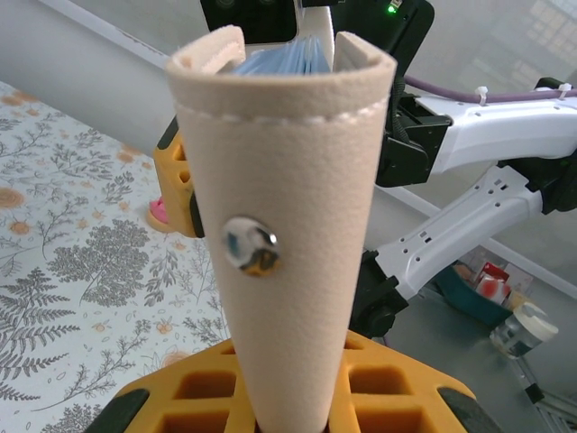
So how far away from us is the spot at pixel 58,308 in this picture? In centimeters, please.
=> 36.1 cm
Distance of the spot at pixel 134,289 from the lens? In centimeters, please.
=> 42.8 cm
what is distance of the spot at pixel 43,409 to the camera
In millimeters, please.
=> 290 mm
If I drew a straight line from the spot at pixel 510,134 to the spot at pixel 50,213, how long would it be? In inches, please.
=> 20.8 in
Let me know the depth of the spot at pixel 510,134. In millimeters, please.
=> 322 mm
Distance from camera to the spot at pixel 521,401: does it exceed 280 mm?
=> yes
